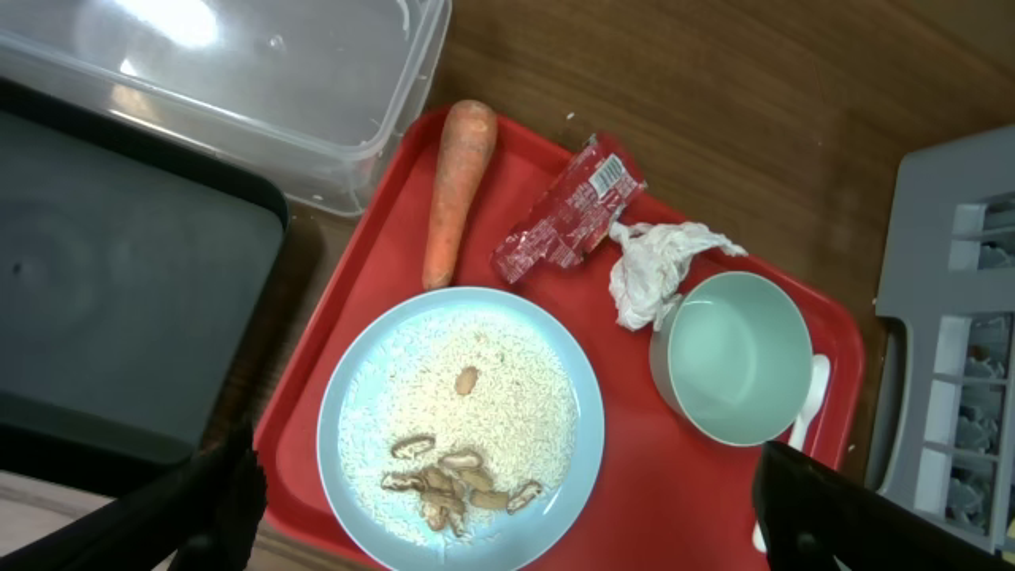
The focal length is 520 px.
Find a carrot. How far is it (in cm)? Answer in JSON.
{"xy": [470, 124], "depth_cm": 33.0}
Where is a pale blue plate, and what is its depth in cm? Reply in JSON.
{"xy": [524, 533], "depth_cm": 33.9}
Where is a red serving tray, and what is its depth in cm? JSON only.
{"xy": [668, 516], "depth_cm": 37.7}
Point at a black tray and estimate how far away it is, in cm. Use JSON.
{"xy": [143, 227], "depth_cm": 31.0}
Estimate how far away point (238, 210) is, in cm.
32.4
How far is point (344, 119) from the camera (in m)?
0.351
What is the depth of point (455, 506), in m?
0.329
